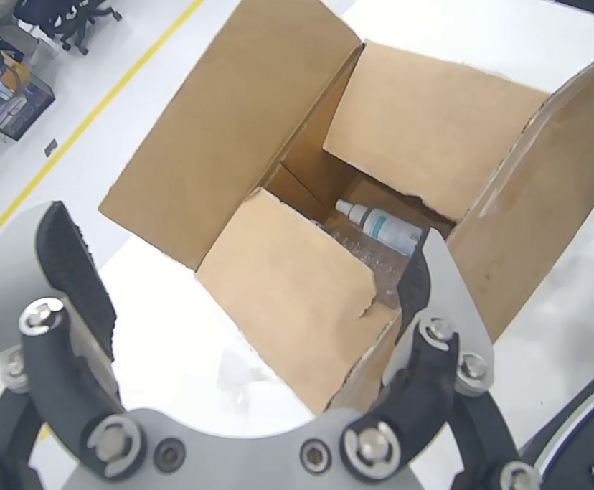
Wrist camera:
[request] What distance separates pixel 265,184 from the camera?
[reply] 37.3 centimetres
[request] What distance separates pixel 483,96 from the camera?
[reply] 31.1 centimetres
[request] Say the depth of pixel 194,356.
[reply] 51.0 centimetres
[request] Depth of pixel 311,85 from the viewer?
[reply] 35.6 centimetres
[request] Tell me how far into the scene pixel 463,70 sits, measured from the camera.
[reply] 32.0 centimetres
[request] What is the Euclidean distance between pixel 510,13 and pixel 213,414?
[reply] 71.9 centimetres
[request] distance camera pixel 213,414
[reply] 47.4 centimetres
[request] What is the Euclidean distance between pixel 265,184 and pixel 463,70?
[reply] 21.7 centimetres
